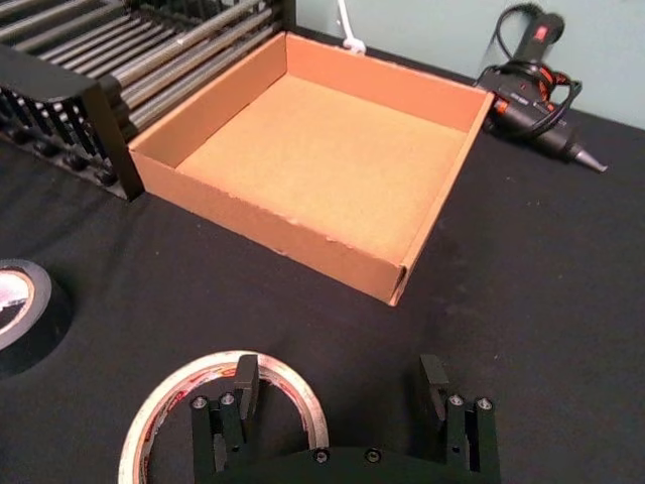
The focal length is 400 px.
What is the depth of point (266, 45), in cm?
35.0
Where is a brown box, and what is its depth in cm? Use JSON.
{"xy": [324, 151], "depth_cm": 32.1}
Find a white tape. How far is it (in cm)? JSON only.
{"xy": [218, 365], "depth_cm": 20.5}
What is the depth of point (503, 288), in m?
0.246
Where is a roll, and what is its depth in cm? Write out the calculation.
Position in the image: (34, 307)
Opposite edges: (35, 264), (35, 363)
Span in the image = 363 − 264 = 99 px
Physical span ≈ 5.3 cm
Distance = focal length × physical span ÷ span in the image = 400 × 5.3 ÷ 99 = 21.4 cm
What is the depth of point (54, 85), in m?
0.216
